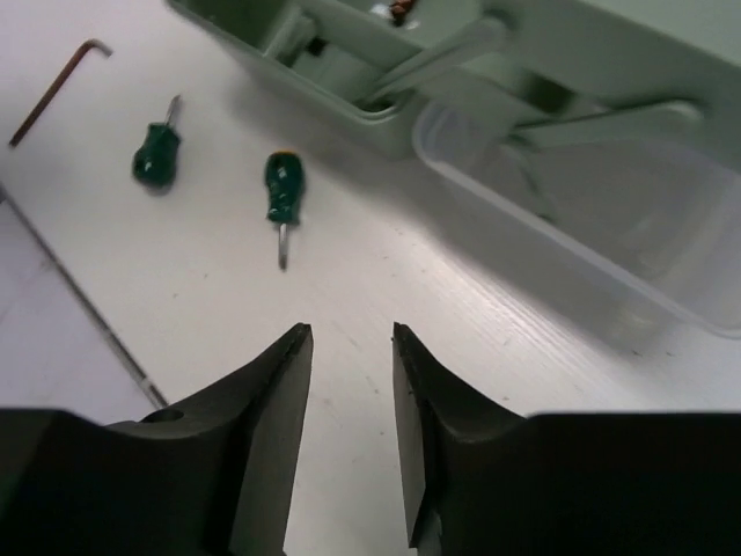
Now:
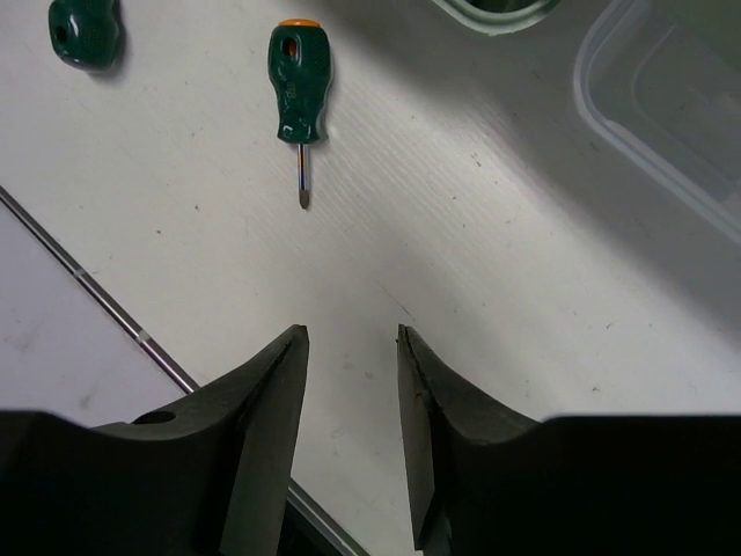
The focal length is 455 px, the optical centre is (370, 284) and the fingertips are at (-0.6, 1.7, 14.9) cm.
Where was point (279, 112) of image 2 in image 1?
[268, 204]
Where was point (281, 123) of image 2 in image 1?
[269, 209]
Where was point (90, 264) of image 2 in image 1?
[118, 324]
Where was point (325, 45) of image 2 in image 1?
[299, 165]
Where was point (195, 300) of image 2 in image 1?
[193, 348]
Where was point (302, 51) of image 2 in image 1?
[285, 166]
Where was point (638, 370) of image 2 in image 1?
[535, 378]
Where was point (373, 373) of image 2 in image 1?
[330, 400]
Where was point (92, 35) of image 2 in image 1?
[156, 167]
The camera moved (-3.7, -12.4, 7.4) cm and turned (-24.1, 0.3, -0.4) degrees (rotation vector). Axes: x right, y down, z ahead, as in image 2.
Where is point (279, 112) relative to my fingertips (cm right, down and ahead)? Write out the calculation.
Match in image 1: (268, 204)
Lens distortion: small
Without the rotation = (268, 204) rotated by (24.1, -0.3, 0.4) degrees = (247, -25)
Shift in y = -25 - 112 = -137 px
Pixels from centre = -25 - 284 = -309 px
Depth = (focal length * move down - pixels from centre * move ahead) / shift = (455 * (-12.4) - (-309) * 7.4) / (-137) = (-5642 - (-2286.6)) / (-137) = -3355.4 / (-137) = 24.5 cm
Right of the camera = (x - centre x) * depth / focal length = (279 - 370) * 24.5 / 455 = -4.9 cm
Down from the camera = (y - centre y) * depth / focal length = (112 - 284) * 24.5 / 455 = -9.3 cm
Offset = (right, down, depth) - fingertips = (-4.9, -9.3, 24.5) - (-0.6, 1.7, 14.9) = (-4.3, -11.0, 9.6) cm
Would closing now pinch that exact spot? no
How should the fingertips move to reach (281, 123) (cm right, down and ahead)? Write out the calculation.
Match in image 1: (269, 209)
Lens distortion: small
Without the rotation = (269, 209) rotated by (24.1, -0.3, 0.4) degrees = (249, -18)
Shift in y = -18 - 123 = -141 px
Pixels from centre = -18 - 284 = -302 px
Depth = (focal length * move down - pixels from centre * move ahead) / shift = (455 * (-12.4) - (-302) * 7.4) / (-141) = (-5642 - (-2234.8)) / (-141) = -3407.2 / (-141) = 24.2 cm
Right of the camera = (x - centre x) * depth / focal length = (281 - 370) * 24.2 / 455 = -4.7 cm
Down from the camera = (y - centre y) * depth / focal length = (123 - 284) * 24.2 / 455 = -8.6 cm
Offset = (right, down, depth) - fingertips = (-4.7, -8.6, 24.2) - (-0.6, 1.7, 14.9) = (-4.1, -10.3, 9.3) cm
Would closing now pinch that exact spot? no
